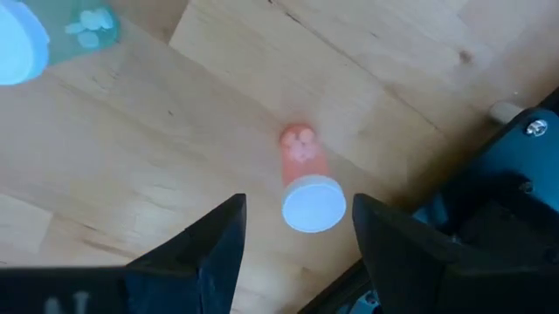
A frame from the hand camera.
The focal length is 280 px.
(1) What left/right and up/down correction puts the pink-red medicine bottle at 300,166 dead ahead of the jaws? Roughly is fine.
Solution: Left 0 mm, then up 6 mm
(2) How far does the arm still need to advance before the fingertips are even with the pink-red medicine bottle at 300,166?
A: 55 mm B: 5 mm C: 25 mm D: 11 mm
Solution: C
